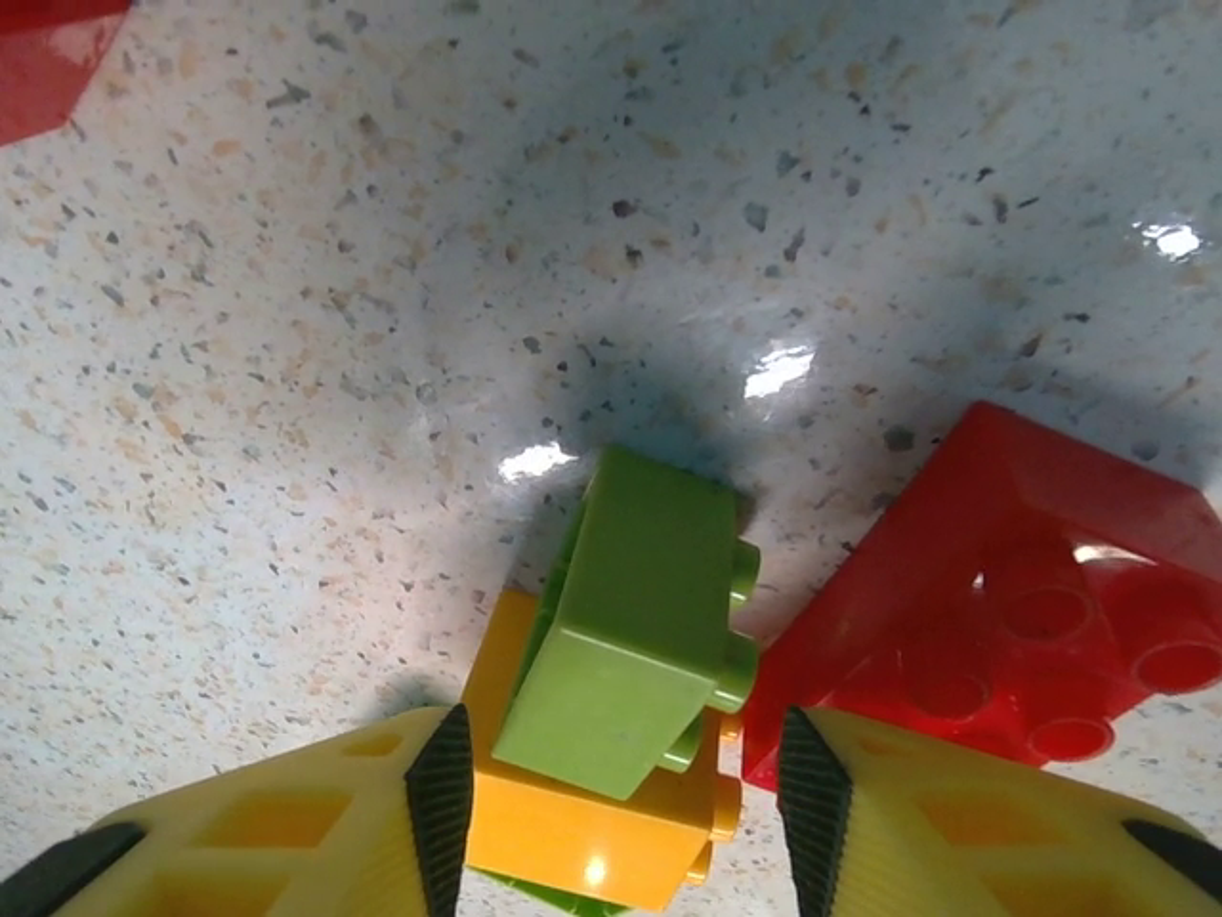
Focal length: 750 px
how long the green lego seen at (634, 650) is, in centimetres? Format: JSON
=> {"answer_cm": 4.3}
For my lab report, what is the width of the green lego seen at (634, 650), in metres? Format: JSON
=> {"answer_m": 0.028}
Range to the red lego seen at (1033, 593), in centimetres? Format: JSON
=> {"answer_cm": 7.8}
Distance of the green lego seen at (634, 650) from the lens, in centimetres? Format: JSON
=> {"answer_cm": 7.9}
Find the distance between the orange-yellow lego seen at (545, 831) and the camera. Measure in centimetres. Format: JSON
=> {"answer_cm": 10.8}
